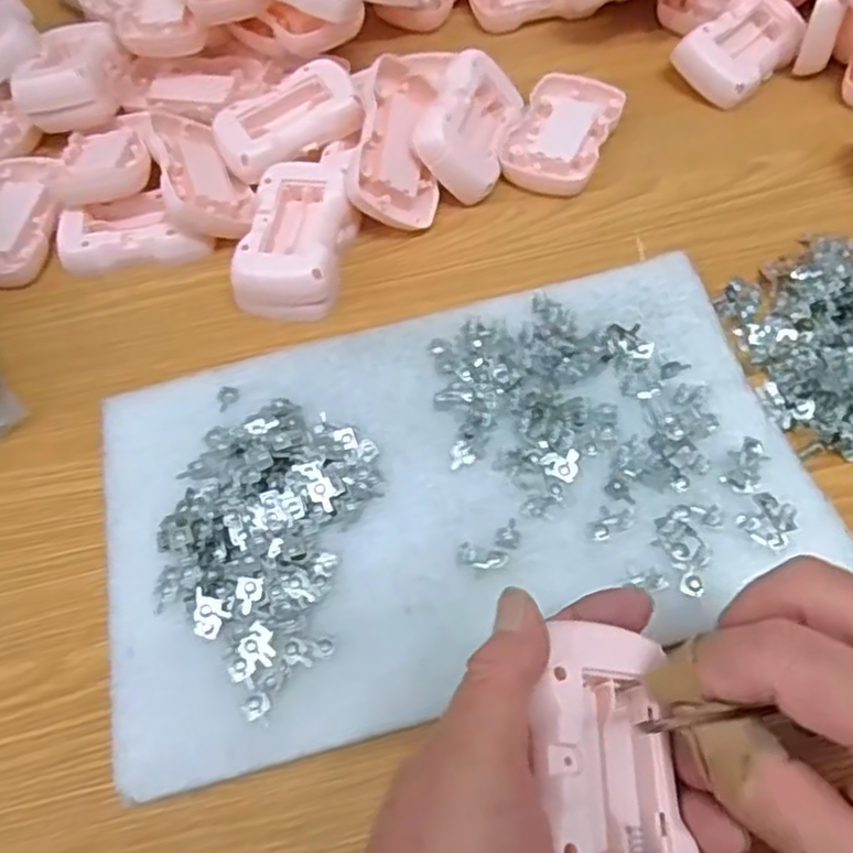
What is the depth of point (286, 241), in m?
0.40
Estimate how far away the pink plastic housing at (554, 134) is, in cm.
45.5
